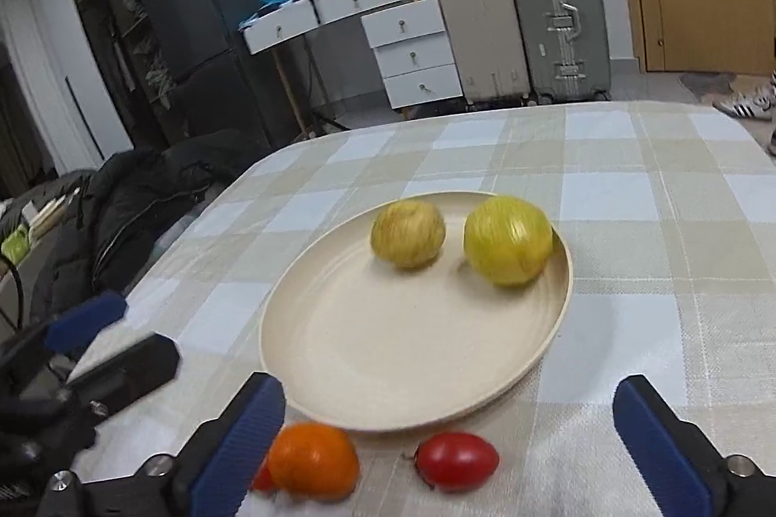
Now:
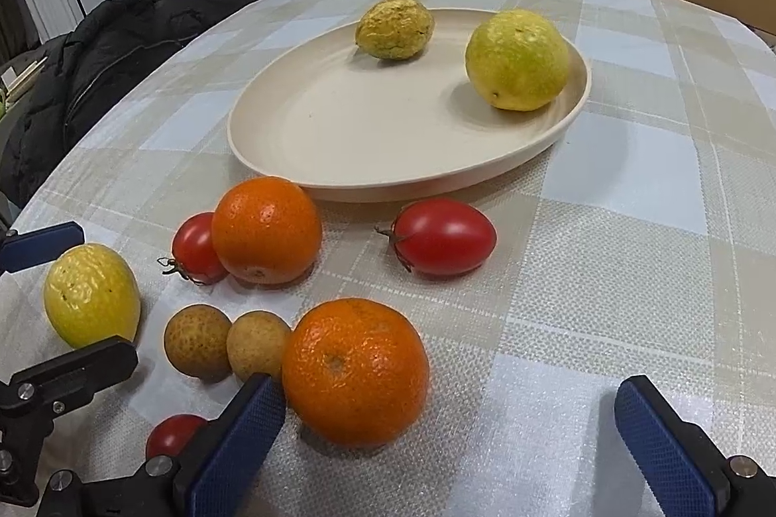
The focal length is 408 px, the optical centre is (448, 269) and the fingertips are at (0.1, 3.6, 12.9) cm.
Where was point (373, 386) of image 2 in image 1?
out of view
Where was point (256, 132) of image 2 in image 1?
[286, 348]
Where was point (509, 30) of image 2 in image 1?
[500, 225]
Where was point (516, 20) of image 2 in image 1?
[505, 211]
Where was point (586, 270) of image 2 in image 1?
[577, 466]
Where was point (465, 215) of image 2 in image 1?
[473, 444]
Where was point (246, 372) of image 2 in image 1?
out of view
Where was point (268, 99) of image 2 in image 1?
[291, 310]
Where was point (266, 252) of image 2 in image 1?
[318, 485]
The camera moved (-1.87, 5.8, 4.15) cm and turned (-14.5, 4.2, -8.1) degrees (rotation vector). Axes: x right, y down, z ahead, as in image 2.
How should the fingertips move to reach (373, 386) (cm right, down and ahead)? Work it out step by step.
Match in image 1: out of view, so can't triangulate
Depth ~ 10.4 cm
Right of the camera = (x - centre x) * depth / focal length = (373 - 448) * 10.4 / 408 = -1.9 cm
Down from the camera = (y - centre y) * depth / focal length = (386 - 269) * 10.4 / 408 = 3.0 cm
Offset = (right, down, depth) - fingertips = (-1.9, 3.0, 10.4) - (0.1, 3.6, 12.9) = (-2.0, -0.6, -2.5) cm
Would the fingertips close on that exact spot? maybe
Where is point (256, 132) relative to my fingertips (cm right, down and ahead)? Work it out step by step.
Match in image 1: (286, 348)
Lens distortion: too large to triangulate
Depth ~ 23.2 cm
Right of the camera ~ -12.4 cm
Down from the camera ~ -8.8 cm
Offset = (right, down, depth) - fingertips = (-12.4, -8.8, 23.2) - (0.1, 3.6, 12.9) = (-12.5, -12.4, 10.3) cm
Would the fingertips close on that exact spot? no
